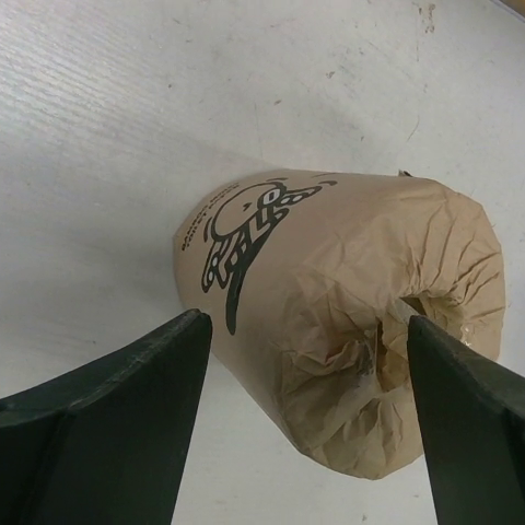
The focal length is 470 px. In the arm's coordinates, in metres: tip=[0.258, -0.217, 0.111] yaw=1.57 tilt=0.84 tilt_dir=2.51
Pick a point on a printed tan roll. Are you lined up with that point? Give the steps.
Printed tan roll: pixel (316, 252)
Spot straight below the gripper: (305, 322)
Offset right in the image ≈ -0.002 m
Offset up in the image ≈ 0.025 m
Image right, in the arm's axes = (cos(yaw), sin(yaw)) = (cos(1.57), sin(1.57)) = (0.001, 1.000)
Image up, in the arm's axes = (-sin(yaw), cos(yaw)) = (-1.000, 0.001)
Move = offset right · image right + offset up · image up = -0.002 · (0.001, 1.000) + 0.025 · (-1.000, 0.001) = (-0.025, -0.002) m
Goal = tip + move = (0.258, -0.217) + (-0.025, -0.002) = (0.233, -0.219) m
Length of the move = √((-0.025)² + (-0.002)²) = 0.025 m
Lined up (within 0.02 m)? 0.025 ≥ 0.02, so no
